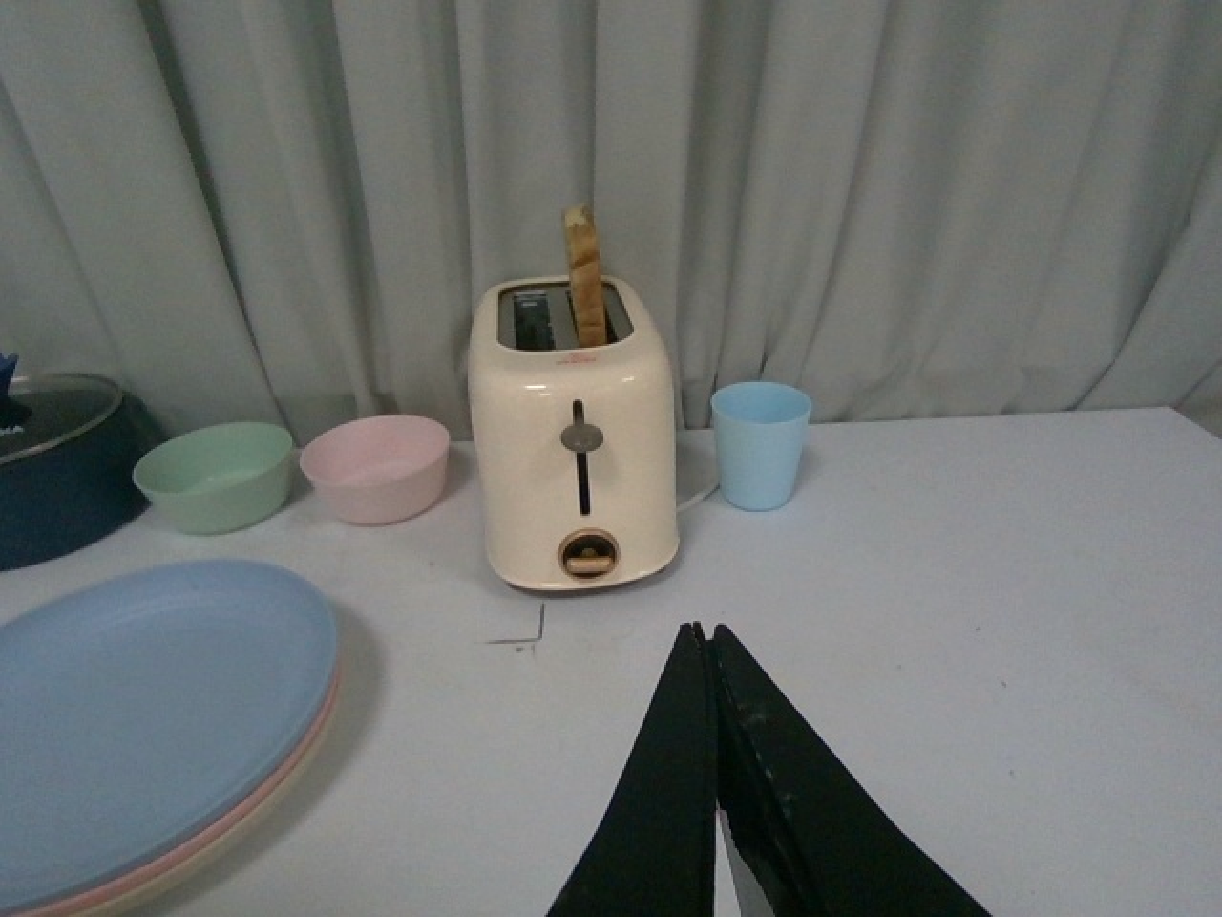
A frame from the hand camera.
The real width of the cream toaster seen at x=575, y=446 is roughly 13 centimetres.
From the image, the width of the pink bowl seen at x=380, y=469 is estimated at 12 centimetres.
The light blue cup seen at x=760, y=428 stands 8 centimetres high.
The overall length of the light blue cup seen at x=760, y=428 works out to 10 centimetres.
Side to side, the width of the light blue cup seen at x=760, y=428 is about 7 centimetres.
